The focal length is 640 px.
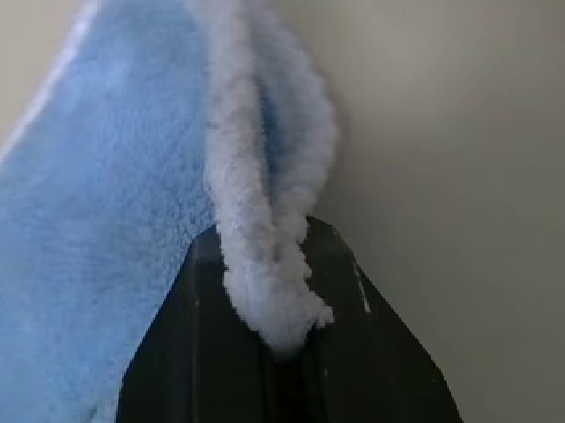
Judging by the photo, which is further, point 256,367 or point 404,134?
point 404,134

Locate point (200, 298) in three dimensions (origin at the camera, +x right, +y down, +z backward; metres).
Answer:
(-0.009, 0.009, -0.066)

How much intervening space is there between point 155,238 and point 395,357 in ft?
0.166

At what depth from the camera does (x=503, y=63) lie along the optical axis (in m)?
0.085

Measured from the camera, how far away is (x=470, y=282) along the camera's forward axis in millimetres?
82

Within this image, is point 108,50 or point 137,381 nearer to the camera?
point 137,381

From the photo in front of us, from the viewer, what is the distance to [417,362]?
0.066 meters

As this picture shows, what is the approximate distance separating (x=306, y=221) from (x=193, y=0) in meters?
0.044

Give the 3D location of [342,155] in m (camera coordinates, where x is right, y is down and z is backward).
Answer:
(0.008, -0.008, -0.089)

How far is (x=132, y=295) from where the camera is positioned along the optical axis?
4.16 inches

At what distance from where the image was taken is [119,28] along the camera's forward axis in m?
0.111

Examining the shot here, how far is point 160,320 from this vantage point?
0.217 ft

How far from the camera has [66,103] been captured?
4.72 inches

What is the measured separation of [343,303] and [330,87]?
0.118 feet

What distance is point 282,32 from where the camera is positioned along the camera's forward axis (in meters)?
0.094

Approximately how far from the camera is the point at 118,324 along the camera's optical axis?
0.107 metres

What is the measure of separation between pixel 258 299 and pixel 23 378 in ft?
0.266

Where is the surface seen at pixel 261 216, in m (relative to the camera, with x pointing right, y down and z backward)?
(-0.003, 0.001, -0.073)

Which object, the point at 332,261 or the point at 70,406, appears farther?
the point at 70,406

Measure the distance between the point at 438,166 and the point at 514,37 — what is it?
0.019 m
